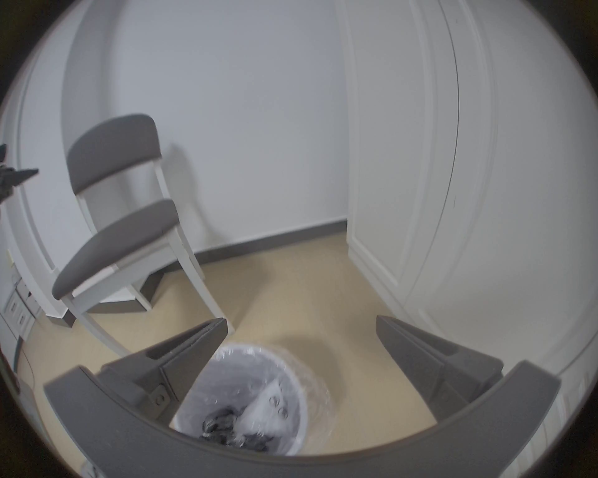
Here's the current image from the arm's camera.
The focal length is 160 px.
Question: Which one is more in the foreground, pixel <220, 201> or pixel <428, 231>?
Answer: pixel <428, 231>

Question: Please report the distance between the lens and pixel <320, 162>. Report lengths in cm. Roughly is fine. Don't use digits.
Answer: seventy-four centimetres

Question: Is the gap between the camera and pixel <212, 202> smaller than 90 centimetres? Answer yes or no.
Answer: yes

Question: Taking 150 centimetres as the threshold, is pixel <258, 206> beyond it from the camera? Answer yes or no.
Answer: no

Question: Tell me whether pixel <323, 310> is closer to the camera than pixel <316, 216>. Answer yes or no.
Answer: yes

